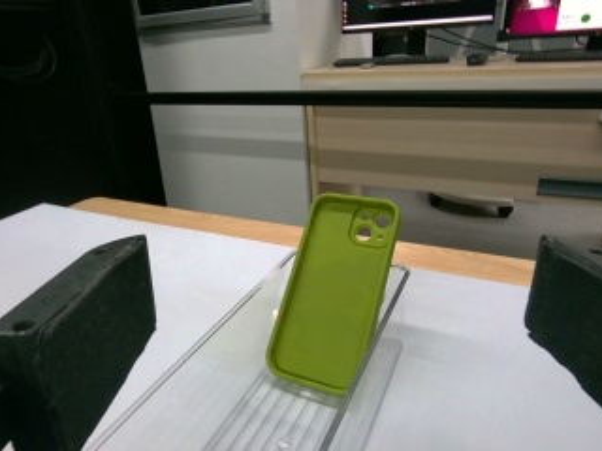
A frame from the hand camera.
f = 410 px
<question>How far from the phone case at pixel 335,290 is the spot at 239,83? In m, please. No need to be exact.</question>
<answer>Close to 1.4 metres.</answer>
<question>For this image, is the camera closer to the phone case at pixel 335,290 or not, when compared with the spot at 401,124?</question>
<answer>yes</answer>
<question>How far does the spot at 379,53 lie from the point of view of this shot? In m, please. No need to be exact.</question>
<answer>Looks like 1.9 metres.</answer>
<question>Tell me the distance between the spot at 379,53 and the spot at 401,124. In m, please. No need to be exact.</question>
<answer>0.7 metres</answer>
